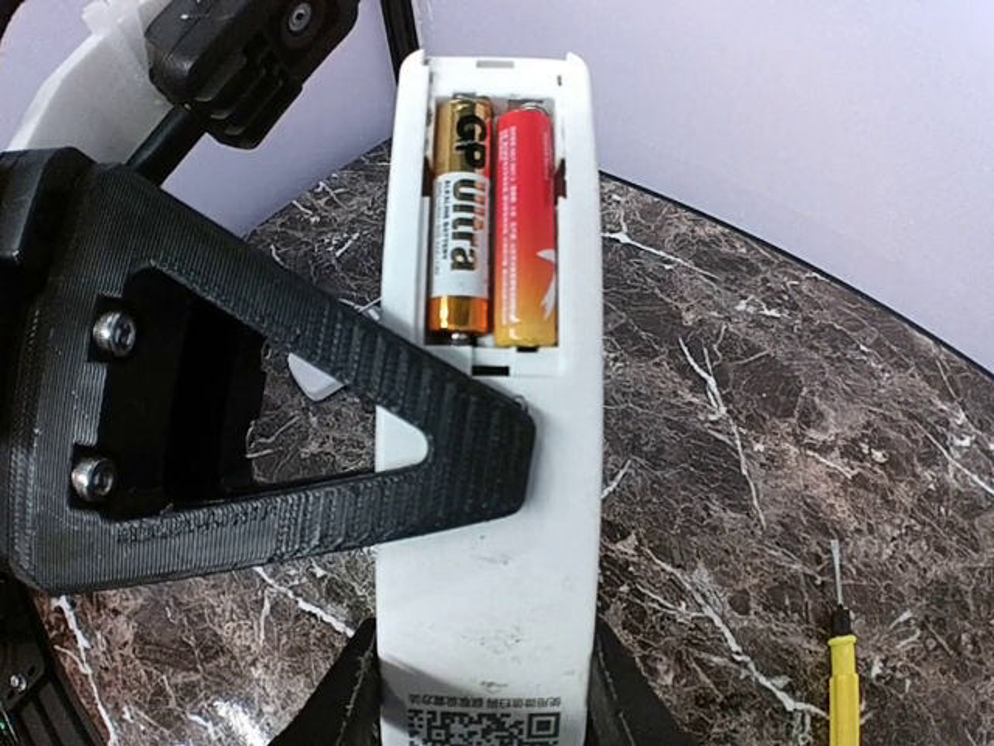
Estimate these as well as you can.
> Lateral offset direction of the screwdriver seen at x=844, y=687 relative to the TCP: left or right?
Right, judging by the image.
> Where is the screwdriver seen at x=844, y=687 vertically relative to where my hand is pointing, in the wrist camera image (inches)?
7.2 in down in the wrist view.
